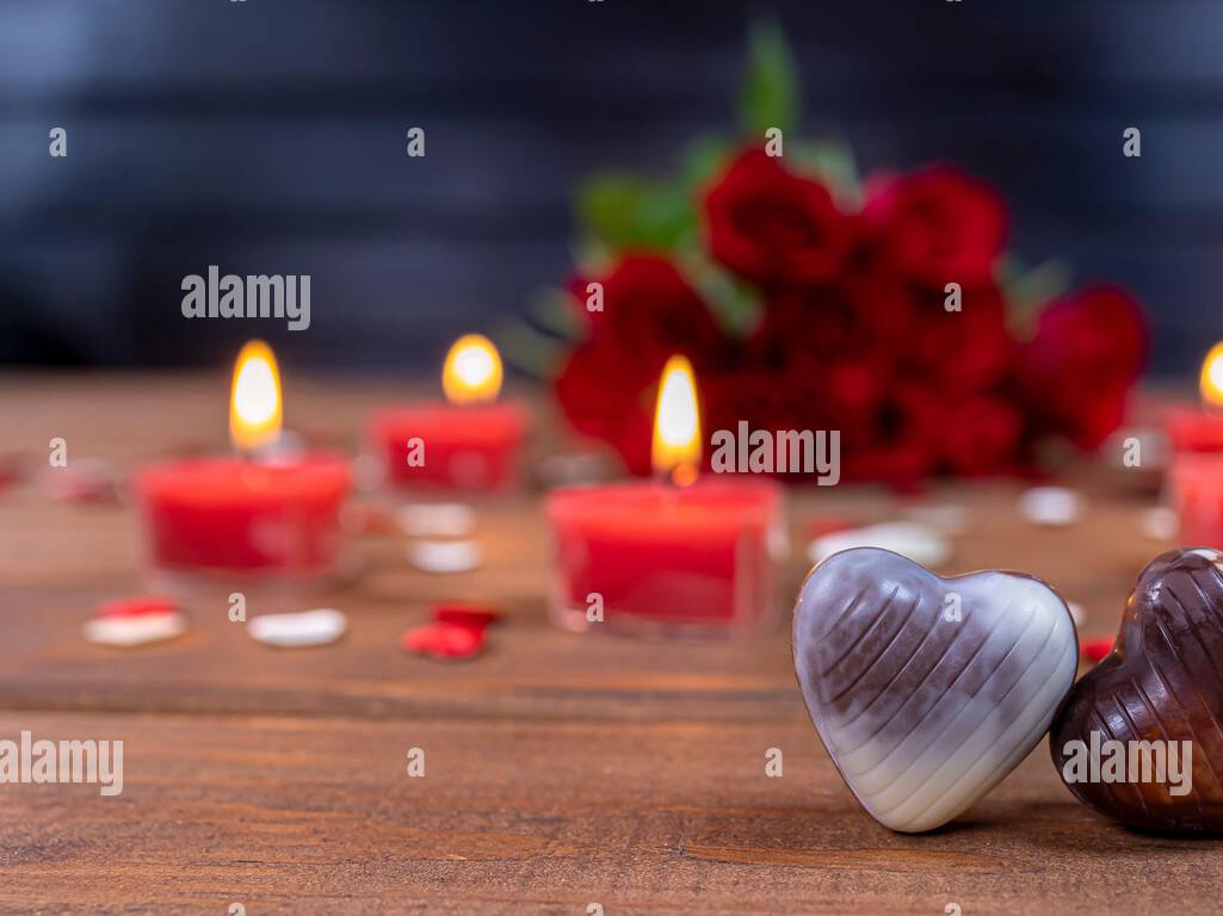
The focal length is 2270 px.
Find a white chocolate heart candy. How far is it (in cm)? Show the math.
Pixel: (926, 680)
Endpoints: (792, 645), (1054, 711)
Span in the image = sqrt((1054 - 792)**2 + (711 - 645)**2) = 270 px
Actual span ~ 3.1 cm
Distance from the camera = focal length * actual span / span in the image = 2270 * 3.1 / 270 = 26.1 cm
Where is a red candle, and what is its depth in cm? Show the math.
Pixel: (666, 540)
Endpoints: (563, 624), (753, 477)
Span in the image = sqrt((753 - 563)**2 + (624 - 477)**2) = 240 px
Actual span ~ 3.6 cm
Distance from the camera = focal length * actual span / span in the image = 2270 * 3.6 / 240 = 34.0 cm
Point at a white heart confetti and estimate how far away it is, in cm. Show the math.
Pixel: (885, 538)
Endpoints: (808, 544), (946, 542)
Span in the image = sqrt((946 - 808)**2 + (544 - 542)**2) = 138 px
Actual span ~ 2.4 cm
Distance from the camera = focal length * actual span / span in the image = 2270 * 2.4 / 138 = 39.5 cm
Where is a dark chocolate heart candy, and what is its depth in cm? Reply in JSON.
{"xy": [1203, 707], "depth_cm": 26.3}
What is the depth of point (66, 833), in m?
0.267
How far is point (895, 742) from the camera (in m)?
0.264
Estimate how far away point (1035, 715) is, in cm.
26.6
